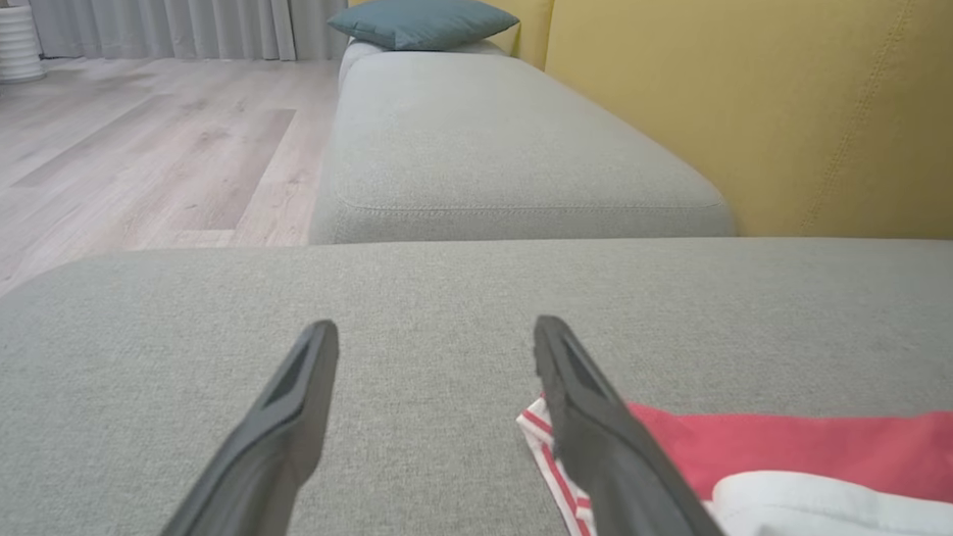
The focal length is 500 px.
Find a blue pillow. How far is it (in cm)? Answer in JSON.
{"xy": [422, 19], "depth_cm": 154.0}
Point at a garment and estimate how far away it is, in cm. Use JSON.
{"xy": [800, 433], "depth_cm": 23.3}
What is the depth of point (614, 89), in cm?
106.6
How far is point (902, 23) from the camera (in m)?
0.496
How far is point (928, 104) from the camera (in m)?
0.518
